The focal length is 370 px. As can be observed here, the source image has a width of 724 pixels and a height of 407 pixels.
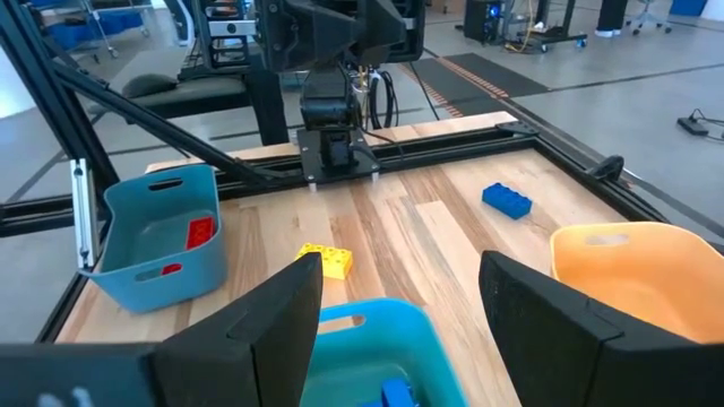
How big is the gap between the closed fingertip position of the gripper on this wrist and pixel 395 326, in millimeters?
230

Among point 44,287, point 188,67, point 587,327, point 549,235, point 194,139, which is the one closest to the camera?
point 587,327

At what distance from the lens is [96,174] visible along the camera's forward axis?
1.715ft

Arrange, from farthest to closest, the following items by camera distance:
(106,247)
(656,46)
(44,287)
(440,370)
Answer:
(656,46) > (44,287) > (106,247) > (440,370)

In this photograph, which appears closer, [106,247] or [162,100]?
[106,247]

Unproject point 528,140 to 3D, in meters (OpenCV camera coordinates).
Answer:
(0.303, -0.125, 0.680)

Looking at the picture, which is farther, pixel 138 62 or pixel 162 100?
pixel 138 62

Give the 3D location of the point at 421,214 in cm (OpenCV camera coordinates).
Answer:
(8.0, 1.0, 54.0)

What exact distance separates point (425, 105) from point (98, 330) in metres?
3.018

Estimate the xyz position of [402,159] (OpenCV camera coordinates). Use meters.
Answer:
(0.061, -0.084, 0.643)

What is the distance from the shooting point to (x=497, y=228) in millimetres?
504

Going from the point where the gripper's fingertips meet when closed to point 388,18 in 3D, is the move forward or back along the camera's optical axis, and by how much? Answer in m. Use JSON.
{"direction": "forward", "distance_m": 0.134}

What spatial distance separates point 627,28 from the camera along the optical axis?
16.389 feet

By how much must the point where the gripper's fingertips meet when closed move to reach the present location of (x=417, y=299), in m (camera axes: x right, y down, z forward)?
(0.047, 0.086, 0.305)

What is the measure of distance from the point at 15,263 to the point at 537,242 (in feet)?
7.757

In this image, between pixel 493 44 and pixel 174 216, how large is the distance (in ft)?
16.909

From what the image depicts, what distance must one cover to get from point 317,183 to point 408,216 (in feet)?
0.540

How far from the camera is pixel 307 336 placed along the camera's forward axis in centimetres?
8.9

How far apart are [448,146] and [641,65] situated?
440.5 centimetres

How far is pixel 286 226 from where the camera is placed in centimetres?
53.6

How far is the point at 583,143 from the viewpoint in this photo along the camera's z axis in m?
2.561

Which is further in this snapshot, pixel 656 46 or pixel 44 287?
pixel 656 46

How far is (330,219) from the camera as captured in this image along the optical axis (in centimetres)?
54.2

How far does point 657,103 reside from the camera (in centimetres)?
302.8

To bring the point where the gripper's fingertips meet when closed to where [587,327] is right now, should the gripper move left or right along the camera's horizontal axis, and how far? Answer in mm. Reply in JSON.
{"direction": "right", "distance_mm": 27}

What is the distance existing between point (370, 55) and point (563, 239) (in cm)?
26.6

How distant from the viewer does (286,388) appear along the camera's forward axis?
2.98 inches
